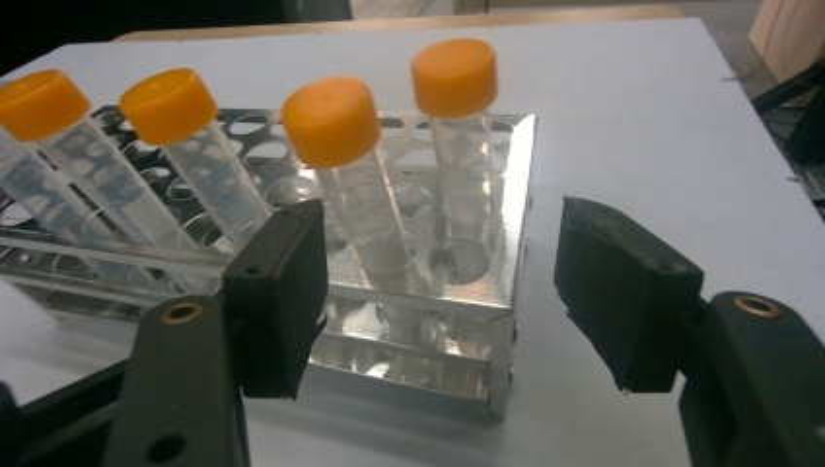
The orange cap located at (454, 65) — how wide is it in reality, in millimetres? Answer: 19 mm
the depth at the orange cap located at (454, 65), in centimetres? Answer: 9.8 cm
